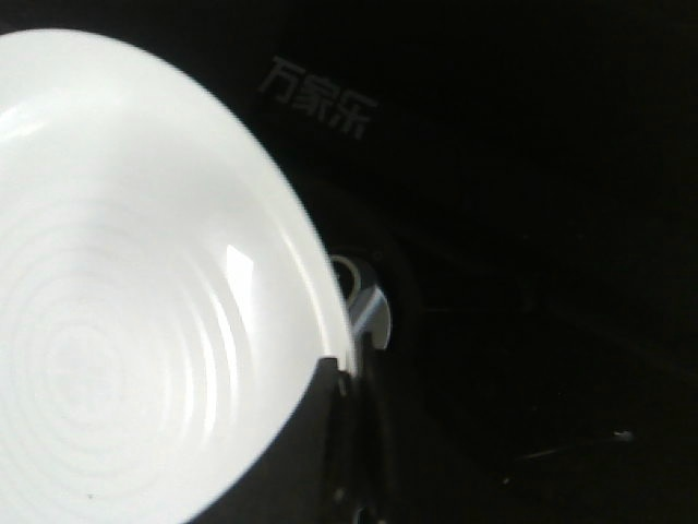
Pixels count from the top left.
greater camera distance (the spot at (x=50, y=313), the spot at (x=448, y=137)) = the spot at (x=448, y=137)
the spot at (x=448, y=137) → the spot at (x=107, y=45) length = 0.109 m
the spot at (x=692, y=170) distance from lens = 0.168 m
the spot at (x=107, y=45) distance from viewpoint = 0.120 m
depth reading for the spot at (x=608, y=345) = 0.169 m
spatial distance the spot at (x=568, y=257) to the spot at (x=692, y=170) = 0.045 m
